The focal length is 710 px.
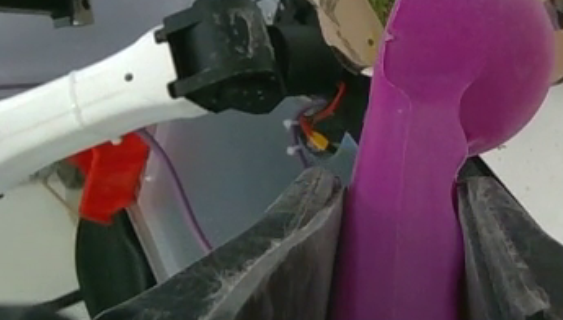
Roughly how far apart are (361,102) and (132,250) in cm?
68.8

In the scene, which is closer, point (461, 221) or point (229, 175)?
point (461, 221)

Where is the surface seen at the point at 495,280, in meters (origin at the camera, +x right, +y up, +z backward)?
(0.026, -0.015, -0.085)

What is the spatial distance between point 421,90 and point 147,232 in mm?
985

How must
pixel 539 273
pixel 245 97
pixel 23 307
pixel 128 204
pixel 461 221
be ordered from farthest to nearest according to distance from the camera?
pixel 128 204 → pixel 245 97 → pixel 461 221 → pixel 539 273 → pixel 23 307

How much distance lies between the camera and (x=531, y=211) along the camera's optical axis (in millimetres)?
461

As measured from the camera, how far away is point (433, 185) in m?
0.135

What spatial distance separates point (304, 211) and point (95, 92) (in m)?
0.481

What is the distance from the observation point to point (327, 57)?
0.595 meters

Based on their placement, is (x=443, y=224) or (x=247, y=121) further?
(x=247, y=121)

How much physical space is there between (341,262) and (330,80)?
48.9 cm

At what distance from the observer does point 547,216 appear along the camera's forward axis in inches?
17.71

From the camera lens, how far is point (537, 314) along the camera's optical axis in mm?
69

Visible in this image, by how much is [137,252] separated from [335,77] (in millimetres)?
667

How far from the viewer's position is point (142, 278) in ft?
3.837

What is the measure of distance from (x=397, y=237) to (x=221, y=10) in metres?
0.450

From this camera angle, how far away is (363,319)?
11.2cm

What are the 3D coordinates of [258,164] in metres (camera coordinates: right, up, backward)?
(-0.021, -0.003, -0.788)

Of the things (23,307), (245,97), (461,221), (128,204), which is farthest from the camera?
(128,204)

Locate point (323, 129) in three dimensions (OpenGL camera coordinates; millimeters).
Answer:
(40, 28, -645)

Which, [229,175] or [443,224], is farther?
[229,175]

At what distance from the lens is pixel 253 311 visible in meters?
0.070

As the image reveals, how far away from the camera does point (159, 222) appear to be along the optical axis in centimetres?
106.8
